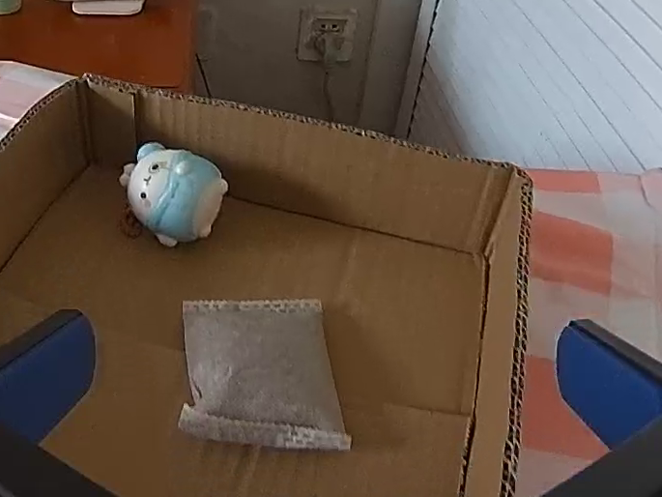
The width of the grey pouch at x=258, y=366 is 6.2cm.
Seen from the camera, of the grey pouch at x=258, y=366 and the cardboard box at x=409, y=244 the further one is the cardboard box.
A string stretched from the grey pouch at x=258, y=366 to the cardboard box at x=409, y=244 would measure 13.2cm.
